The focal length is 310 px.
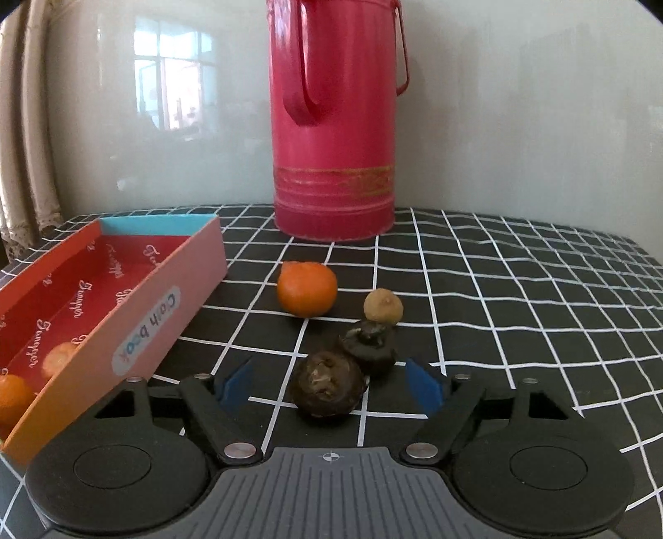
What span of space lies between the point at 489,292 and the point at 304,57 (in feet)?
0.89

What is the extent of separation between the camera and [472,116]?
0.36 meters

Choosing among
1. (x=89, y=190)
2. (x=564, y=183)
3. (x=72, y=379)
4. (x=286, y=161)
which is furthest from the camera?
(x=89, y=190)

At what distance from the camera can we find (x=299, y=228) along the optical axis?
1.113ft

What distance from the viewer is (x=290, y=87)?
0.23m

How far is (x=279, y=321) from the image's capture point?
8.79 inches

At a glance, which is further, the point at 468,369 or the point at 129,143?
the point at 129,143

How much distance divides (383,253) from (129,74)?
0.56 metres

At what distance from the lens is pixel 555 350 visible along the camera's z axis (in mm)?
182

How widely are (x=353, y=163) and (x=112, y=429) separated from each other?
300 millimetres

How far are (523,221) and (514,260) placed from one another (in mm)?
150

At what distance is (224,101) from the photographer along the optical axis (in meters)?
0.40

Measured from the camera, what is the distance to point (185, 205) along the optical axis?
502mm

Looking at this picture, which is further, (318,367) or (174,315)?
(174,315)

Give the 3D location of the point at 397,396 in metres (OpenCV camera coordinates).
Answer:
(0.038, 0.062, 0.164)

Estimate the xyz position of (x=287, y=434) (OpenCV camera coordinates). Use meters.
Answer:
(-0.021, 0.076, 0.145)

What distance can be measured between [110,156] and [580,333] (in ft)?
2.49

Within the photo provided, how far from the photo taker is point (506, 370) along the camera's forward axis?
173 mm

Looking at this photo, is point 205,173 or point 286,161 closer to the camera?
point 286,161

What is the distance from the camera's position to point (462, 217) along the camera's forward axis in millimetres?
398

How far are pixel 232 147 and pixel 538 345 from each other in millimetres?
477

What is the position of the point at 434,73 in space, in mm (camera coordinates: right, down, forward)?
(147, -296, 340)

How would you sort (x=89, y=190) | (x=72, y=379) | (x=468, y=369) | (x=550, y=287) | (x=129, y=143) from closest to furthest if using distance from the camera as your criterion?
(x=72, y=379), (x=468, y=369), (x=550, y=287), (x=129, y=143), (x=89, y=190)
